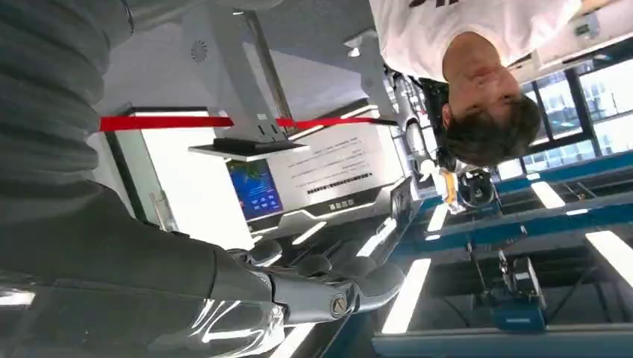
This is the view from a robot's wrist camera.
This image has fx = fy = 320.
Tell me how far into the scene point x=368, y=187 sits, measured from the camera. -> 8.01 m.
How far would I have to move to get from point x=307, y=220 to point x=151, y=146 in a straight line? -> 5.39 m.
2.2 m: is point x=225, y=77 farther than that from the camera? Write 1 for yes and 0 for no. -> 0
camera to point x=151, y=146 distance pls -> 3.21 m.
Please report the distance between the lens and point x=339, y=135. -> 7.97 m.
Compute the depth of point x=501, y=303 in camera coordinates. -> 1.91 m.
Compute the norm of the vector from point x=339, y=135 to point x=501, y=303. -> 6.37 m.
